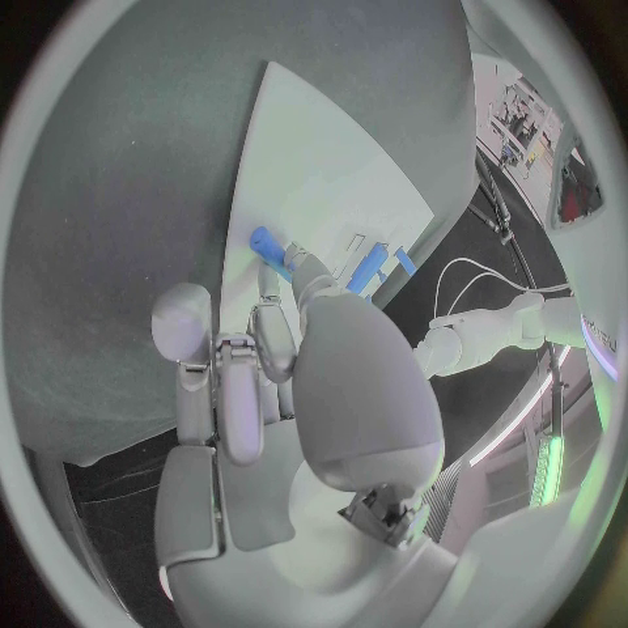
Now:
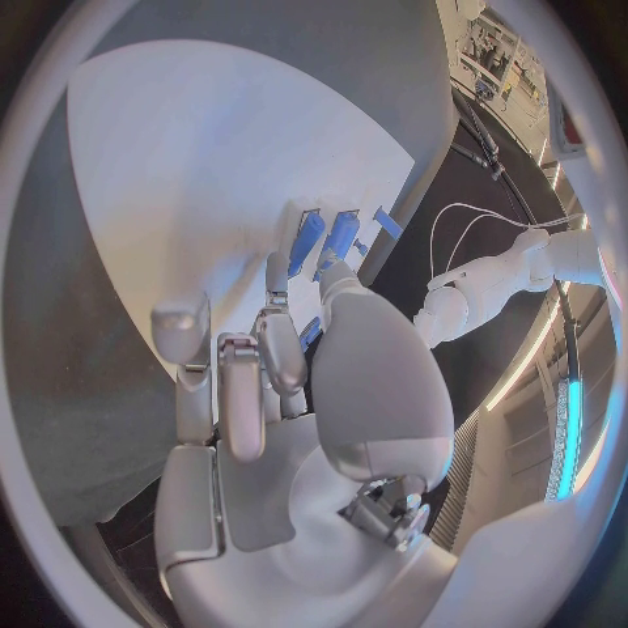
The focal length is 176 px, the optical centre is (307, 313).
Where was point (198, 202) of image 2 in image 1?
[303, 203]
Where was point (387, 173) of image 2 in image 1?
[411, 221]
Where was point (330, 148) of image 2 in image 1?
[379, 196]
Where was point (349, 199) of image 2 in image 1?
[381, 233]
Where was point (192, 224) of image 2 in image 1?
[295, 216]
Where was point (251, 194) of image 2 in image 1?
[330, 212]
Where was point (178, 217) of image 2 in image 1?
[290, 207]
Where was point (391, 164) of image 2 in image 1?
[416, 214]
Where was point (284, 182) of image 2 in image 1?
[349, 211]
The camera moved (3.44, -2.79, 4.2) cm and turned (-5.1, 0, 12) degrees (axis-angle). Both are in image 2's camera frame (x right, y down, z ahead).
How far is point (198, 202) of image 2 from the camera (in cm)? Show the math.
In image 1: (303, 203)
Lens distortion: too large to triangulate
Depth by eye ≈ 6.6 cm
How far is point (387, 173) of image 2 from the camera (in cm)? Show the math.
In image 1: (411, 221)
Lens distortion: too large to triangulate
Depth by eye ≈ 18.8 cm
